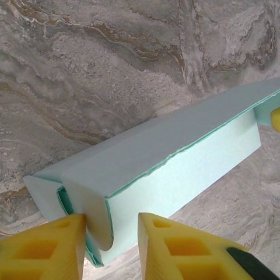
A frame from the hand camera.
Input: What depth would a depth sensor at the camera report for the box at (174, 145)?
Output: Approximately 10.7 centimetres.
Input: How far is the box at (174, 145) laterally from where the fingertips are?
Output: Right by 3.0 centimetres.
